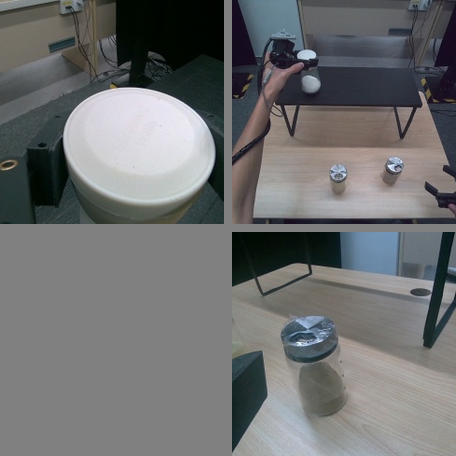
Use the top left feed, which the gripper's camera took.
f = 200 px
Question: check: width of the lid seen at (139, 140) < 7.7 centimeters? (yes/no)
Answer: yes

